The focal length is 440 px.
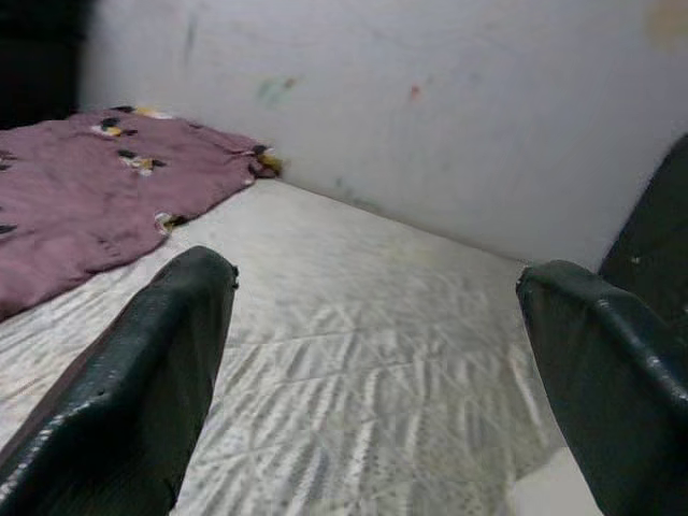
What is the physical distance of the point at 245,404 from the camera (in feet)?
1.987

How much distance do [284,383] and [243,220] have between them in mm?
561

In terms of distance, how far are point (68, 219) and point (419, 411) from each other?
2.490ft

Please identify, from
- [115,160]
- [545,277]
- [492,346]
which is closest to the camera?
[545,277]

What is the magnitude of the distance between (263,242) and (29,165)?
57.7cm

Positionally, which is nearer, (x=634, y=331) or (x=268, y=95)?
(x=634, y=331)

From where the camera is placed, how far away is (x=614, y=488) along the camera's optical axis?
71 mm

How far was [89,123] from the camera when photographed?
1323mm

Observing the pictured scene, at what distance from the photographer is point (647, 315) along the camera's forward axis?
0.230ft

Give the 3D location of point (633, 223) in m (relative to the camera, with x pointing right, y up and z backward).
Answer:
(0.794, 0.088, -1.208)

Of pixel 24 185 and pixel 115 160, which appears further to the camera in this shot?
pixel 115 160

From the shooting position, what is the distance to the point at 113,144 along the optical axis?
1.237 m

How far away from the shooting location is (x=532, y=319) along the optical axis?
0.326 ft

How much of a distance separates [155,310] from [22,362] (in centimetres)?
65.1

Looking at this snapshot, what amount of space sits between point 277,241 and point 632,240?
948mm

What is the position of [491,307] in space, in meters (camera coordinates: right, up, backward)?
(0.351, -0.127, -1.053)

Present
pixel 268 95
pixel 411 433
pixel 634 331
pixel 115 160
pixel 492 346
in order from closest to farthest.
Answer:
pixel 634 331 < pixel 411 433 < pixel 492 346 < pixel 115 160 < pixel 268 95

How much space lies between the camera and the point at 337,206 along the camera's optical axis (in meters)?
1.378

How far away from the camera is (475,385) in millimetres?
781

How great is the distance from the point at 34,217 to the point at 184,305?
970mm

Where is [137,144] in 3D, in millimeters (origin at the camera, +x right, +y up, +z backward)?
(-607, 322, -1276)

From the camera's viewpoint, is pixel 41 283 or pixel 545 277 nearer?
pixel 545 277

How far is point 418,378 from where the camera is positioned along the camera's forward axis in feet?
2.483
